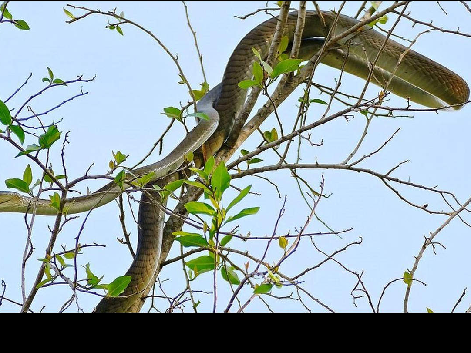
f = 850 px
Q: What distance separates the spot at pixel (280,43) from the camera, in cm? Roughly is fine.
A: 114 cm
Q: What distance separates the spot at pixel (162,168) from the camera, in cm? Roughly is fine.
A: 119 cm
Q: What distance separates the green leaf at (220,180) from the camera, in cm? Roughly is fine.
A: 84 cm
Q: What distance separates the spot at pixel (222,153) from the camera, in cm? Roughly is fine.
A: 121 cm
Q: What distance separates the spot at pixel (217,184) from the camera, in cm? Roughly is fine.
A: 84 cm
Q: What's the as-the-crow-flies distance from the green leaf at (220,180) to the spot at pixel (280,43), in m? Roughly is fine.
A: 0.36 m
